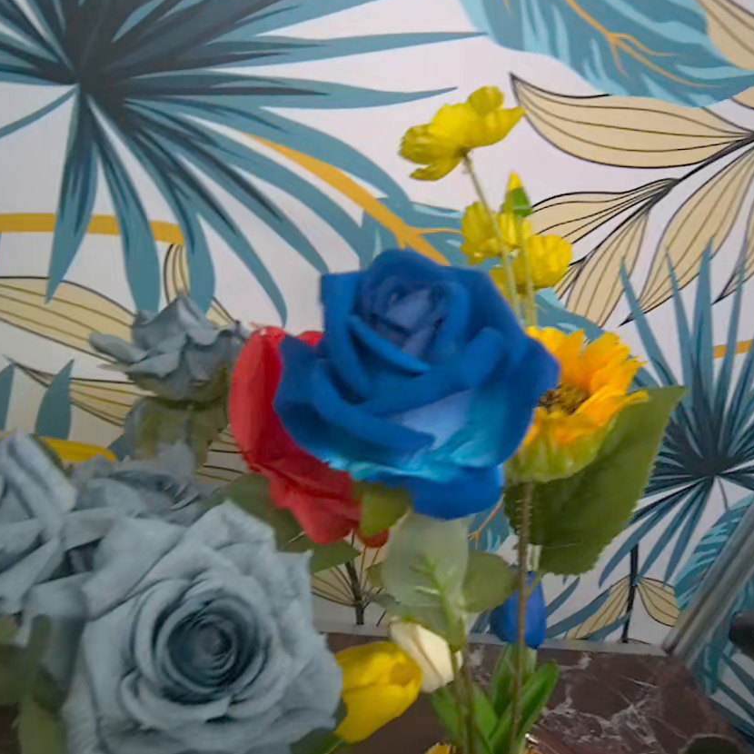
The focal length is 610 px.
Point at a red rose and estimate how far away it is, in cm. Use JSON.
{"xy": [314, 491], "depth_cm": 23.0}
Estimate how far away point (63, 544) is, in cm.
20.8
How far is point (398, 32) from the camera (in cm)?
50.2
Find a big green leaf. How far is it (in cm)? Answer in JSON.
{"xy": [581, 510], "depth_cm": 26.0}
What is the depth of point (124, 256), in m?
0.530
